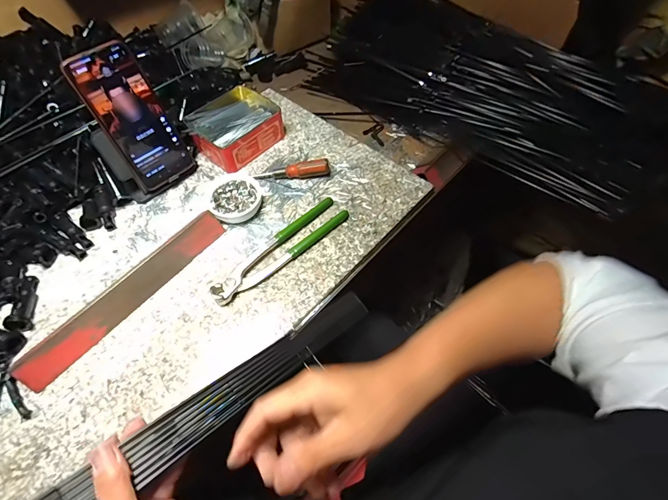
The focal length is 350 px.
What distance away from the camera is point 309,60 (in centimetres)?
70.8

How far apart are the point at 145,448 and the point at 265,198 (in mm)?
328

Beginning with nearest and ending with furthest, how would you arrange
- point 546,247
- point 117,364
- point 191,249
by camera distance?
point 117,364
point 191,249
point 546,247

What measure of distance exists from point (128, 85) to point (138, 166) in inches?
3.91

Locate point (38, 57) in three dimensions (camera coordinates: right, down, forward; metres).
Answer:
(-0.450, -0.292, 0.522)

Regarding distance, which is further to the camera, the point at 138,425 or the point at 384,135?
the point at 384,135

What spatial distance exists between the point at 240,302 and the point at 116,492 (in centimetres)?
20.7

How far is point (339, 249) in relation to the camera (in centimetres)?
45.5

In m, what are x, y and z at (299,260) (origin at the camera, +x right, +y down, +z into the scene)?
(-0.044, 0.013, 0.446)

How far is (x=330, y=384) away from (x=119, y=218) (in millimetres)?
398

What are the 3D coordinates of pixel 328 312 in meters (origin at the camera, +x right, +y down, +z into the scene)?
(-0.006, 0.068, 0.388)

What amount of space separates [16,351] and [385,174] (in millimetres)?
500

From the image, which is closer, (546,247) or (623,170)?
(623,170)

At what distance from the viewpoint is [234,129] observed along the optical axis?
543mm

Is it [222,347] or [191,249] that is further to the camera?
[191,249]

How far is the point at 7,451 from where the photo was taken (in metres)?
0.33

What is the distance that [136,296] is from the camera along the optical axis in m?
0.41

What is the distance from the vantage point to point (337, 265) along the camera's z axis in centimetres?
44.3

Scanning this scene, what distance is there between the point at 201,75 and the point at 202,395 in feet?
1.80

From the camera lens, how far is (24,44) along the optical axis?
50.0cm

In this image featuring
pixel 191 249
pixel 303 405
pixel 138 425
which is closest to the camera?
pixel 303 405

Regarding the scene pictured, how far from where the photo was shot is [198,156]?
21.33 inches

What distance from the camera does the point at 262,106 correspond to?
56.5cm
